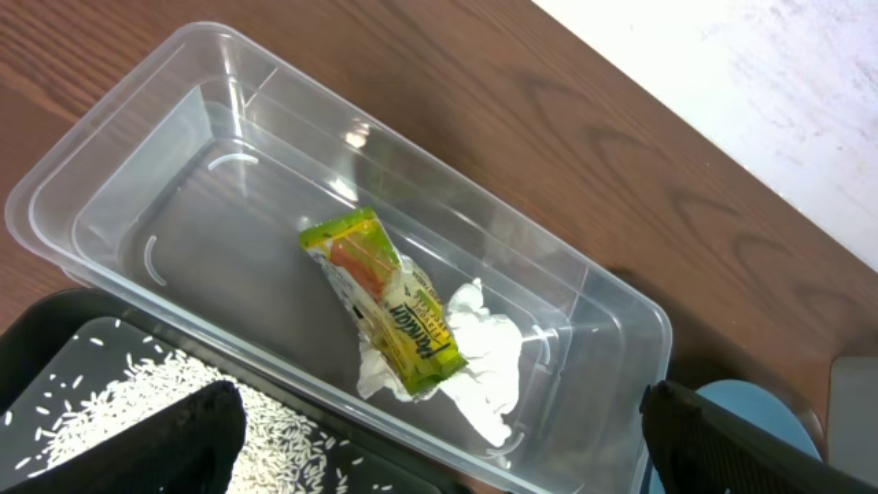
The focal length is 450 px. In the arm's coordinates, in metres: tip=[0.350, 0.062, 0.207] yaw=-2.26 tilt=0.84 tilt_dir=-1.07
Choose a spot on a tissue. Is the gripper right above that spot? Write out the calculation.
Tissue: at (473, 364)
Spot straight below the gripper: (339, 395)
Offset right in the picture ≈ 0.101 m
Offset up in the picture ≈ 0.019 m
Picture right, in the arm's axes = (cos(yaw), sin(yaw)) = (cos(-2.26), sin(-2.26)) = (-0.636, -0.772)
Picture up, in the arm's axes = (-sin(yaw), cos(yaw)) = (0.772, -0.636)
Move = offset right · picture right + offset up · picture up = 0.101 · (-0.636, -0.772) + 0.019 · (0.772, -0.636) = (-0.050, -0.090) m
Goal = tip + move = (0.350, 0.062) + (-0.050, -0.090) = (0.300, -0.028) m
Length of the move = √((-0.050)² + (-0.090)²) = 0.103 m
Lined up (within 0.02 m)? 0.103 ≥ 0.02, so no
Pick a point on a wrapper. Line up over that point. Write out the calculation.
Wrapper: at (383, 309)
Spot straight below the gripper: (339, 395)
Offset right in the picture ≈ 0.035 m
Offset up in the picture ≈ 0.050 m
Picture right, in the arm's axes = (cos(yaw), sin(yaw)) = (cos(-2.26), sin(-2.26)) = (-0.636, -0.772)
Picture up, in the arm's axes = (-sin(yaw), cos(yaw)) = (0.772, -0.636)
Move = offset right · picture right + offset up · picture up = 0.035 · (-0.636, -0.772) + 0.050 · (0.772, -0.636) = (0.016, -0.059) m
Goal = tip + move = (0.350, 0.062) + (0.016, -0.059) = (0.366, 0.003) m
Length of the move = √(0.016² + (-0.059)²) = 0.061 m
Lined up before the move (within 0.02 m)? 0.061 ≥ 0.02, so no
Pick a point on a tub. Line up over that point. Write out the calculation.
Tub: at (81, 179)
Spot straight below the gripper: (339, 395)
Offset right in the picture ≈ -0.117 m
Offset up in the picture ≈ 0.089 m
Picture right, in the arm's axes = (cos(yaw), sin(yaw)) = (cos(-2.26), sin(-2.26)) = (-0.636, -0.772)
Picture up, in the arm's axes = (-sin(yaw), cos(yaw)) = (0.772, -0.636)
Move = offset right · picture right + offset up · picture up = -0.117 · (-0.636, -0.772) + 0.089 · (0.772, -0.636) = (0.143, 0.034) m
Goal = tip + move = (0.350, 0.062) + (0.143, 0.034) = (0.493, 0.096) m
Length of the move = √(0.143² + 0.034²) = 0.147 m
Lined up before the move (within 0.02 m)? 0.147 ≥ 0.02, so no
